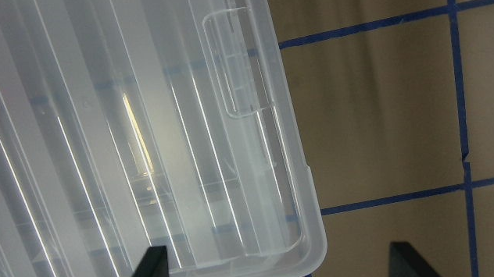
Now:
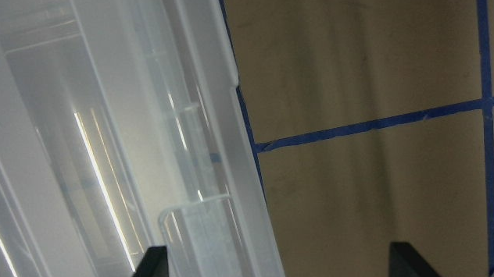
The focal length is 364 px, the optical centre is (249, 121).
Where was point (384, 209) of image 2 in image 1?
[371, 100]
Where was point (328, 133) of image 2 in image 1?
[324, 35]
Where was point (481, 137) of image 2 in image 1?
[449, 38]
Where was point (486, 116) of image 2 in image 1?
[452, 20]
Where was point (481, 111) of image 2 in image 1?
[447, 15]
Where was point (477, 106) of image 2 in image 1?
[443, 11]
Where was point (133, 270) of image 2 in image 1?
[175, 127]
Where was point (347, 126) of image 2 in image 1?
[339, 29]
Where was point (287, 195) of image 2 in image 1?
[293, 87]
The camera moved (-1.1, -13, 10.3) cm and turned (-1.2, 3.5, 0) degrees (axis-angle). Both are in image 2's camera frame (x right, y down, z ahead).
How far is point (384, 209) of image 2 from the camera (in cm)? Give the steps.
Match in image 1: (371, 100)
Lens distortion: small
With the camera's turn undone = (371, 100) rotated by (1.2, -3.5, 0) degrees = (347, 93)
Parallax in y = 93 − 209 = -116 px
Pixels from centre = 93 − 121 = -28 px
Depth = (focal length × move down − pixels from centre × move ahead) / parallax = (364 × (-13) − (-28) × 10.3) / (-116) = (-4732 − (-288.4)) / (-116) = -4443.6 / (-116) = 38.3 cm
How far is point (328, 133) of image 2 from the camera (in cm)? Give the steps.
Match in image 1: (324, 35)
Lens distortion: small
With the camera's turn undone = (324, 35) rotated by (1.2, -3.5, 0) degrees = (301, 28)
Parallax in y = 28 − 133 = -105 px
Pixels from centre = 28 − 121 = -93 px
Depth = (focal length × move down − pixels from centre × move ahead) / parallax = (364 × (-13) − (-93) × 10.3) / (-105) = (-4732 − (-957.9)) / (-105) = -3774.1 / (-105) = 35.9 cm
